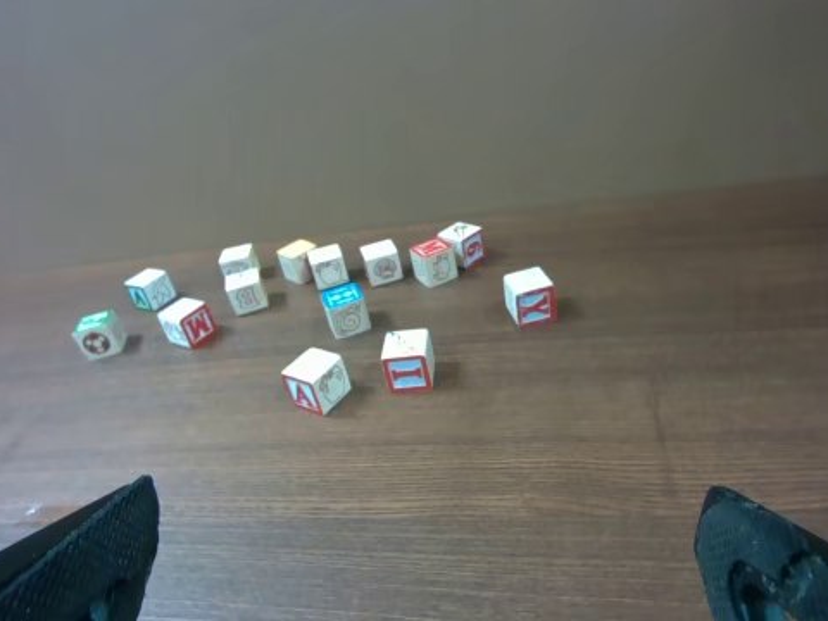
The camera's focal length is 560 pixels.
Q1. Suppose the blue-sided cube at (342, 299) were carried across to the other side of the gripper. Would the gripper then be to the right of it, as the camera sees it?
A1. no

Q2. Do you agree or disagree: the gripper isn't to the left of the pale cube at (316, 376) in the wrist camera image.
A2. agree

